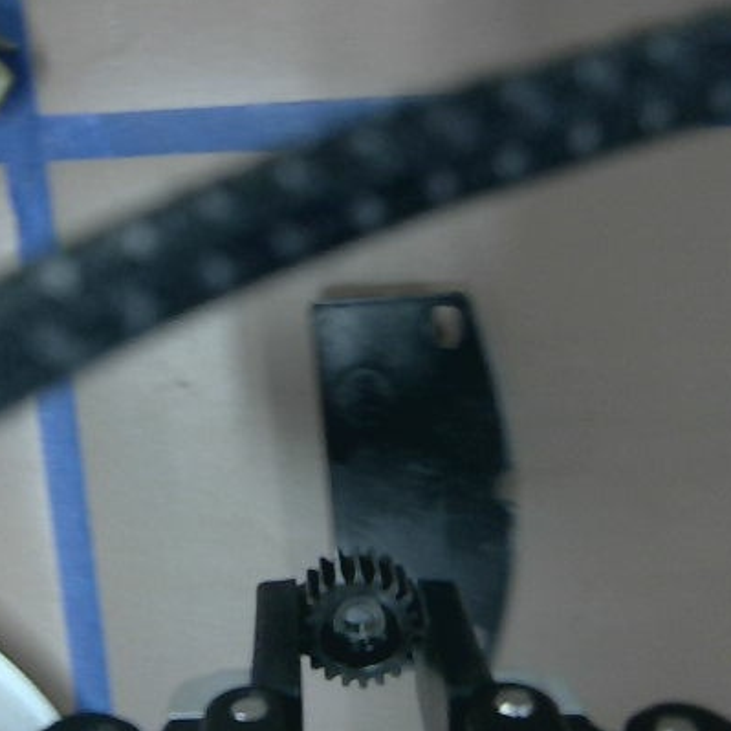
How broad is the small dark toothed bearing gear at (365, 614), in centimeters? around 2.0 centimeters
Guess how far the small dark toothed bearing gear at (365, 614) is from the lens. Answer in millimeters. around 144 millimeters
